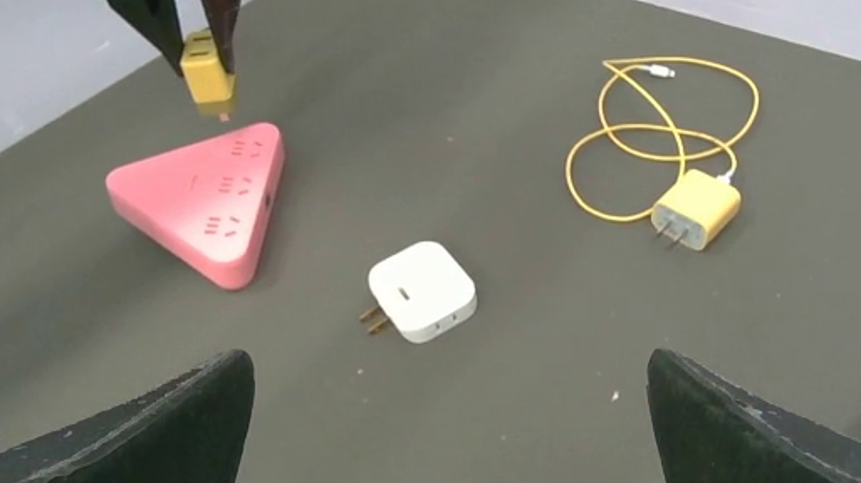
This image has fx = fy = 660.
In pixel coordinates where y counts downward from the top row, which of the white adapter or the plug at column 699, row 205 has the smaller y value? the plug
Would nudging the plug leftward in the camera's view give it more room from the white adapter? no
In a top-to-bottom list of what's in the photo, would the white adapter be placed after the plug? yes
If a reach ended at the white adapter instead of the plug, which way must the arm go to fix it, right or left? right
